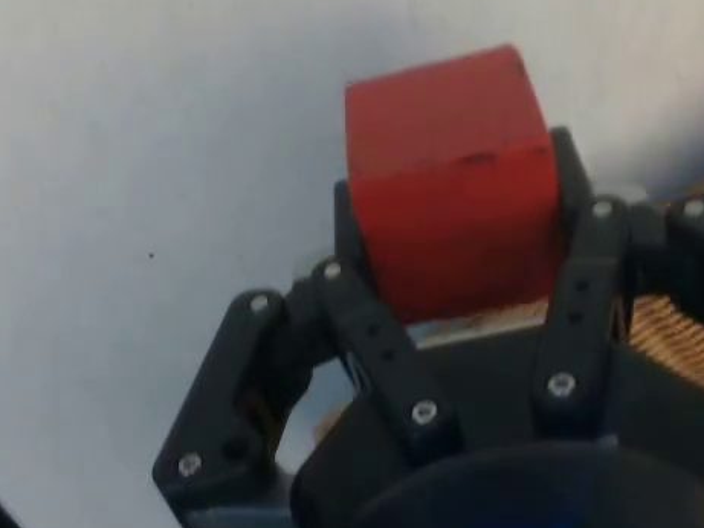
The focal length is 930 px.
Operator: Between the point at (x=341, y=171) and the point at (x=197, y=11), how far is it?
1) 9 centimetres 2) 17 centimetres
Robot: 1
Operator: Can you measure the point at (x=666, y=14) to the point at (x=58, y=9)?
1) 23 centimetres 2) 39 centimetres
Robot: 1
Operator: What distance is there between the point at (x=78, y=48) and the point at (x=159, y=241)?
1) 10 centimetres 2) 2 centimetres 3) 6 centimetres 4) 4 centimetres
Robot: 1
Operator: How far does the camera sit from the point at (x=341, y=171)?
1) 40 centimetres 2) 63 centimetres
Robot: 1
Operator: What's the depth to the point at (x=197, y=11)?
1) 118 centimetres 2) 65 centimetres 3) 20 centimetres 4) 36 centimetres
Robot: 4
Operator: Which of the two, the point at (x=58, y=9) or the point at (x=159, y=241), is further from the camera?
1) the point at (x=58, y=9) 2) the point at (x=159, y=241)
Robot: 2
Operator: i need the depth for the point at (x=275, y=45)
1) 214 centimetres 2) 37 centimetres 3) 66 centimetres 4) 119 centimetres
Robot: 2
